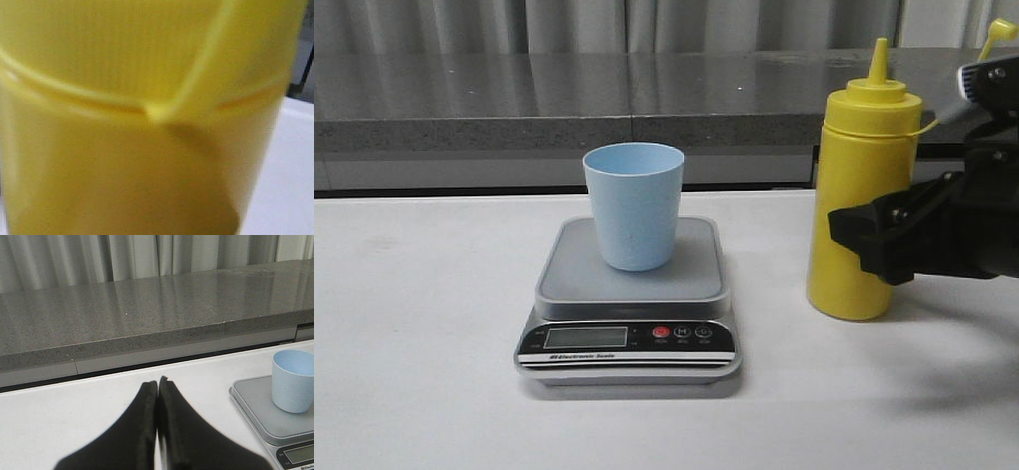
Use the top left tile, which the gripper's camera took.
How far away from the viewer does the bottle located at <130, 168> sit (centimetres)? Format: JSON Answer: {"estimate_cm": 8.5}
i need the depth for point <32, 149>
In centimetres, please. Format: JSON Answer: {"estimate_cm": 8.7}
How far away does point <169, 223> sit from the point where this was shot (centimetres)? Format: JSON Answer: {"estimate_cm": 9.4}
